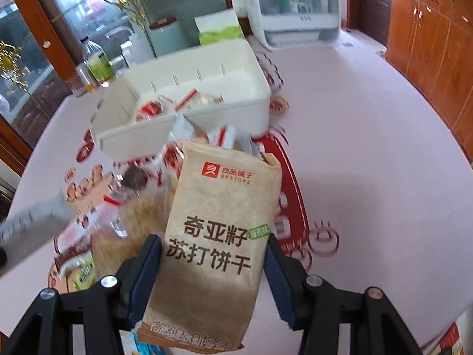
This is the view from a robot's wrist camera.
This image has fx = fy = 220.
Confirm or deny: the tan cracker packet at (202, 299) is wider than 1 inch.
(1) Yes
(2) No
(1)
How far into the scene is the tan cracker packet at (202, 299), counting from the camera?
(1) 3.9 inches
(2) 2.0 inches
(1)
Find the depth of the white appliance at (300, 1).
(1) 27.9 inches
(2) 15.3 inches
(2)
